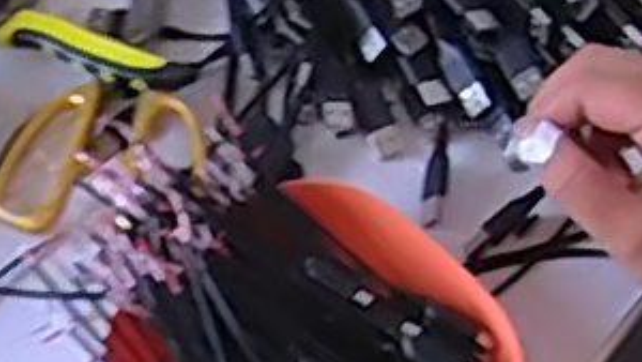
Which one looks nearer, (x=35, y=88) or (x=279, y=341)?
(x=279, y=341)

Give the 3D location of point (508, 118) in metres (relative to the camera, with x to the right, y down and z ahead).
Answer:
(0.081, -0.027, 0.545)

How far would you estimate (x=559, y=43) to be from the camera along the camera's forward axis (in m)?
0.55

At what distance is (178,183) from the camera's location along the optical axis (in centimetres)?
49.6

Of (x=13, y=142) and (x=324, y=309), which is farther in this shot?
(x=13, y=142)

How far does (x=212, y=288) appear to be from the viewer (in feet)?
1.51

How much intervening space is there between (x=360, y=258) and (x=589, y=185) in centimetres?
9.5

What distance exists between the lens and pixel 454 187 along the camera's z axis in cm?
53.3

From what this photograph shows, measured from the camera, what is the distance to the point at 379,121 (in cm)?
55.0

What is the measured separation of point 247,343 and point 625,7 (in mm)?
240

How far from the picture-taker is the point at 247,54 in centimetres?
56.6

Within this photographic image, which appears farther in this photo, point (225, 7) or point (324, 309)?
point (225, 7)

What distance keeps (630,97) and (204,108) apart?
0.635 ft

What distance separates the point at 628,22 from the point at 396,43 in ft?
0.33

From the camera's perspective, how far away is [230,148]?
0.50 m

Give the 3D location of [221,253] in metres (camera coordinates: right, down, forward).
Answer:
(-0.038, 0.028, 0.473)

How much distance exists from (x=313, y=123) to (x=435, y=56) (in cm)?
6.1

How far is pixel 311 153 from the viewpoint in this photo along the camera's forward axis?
0.54 m

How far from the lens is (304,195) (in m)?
0.50

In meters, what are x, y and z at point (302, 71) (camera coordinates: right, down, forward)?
(-0.008, -0.049, 0.554)

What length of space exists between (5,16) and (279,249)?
19.6 cm
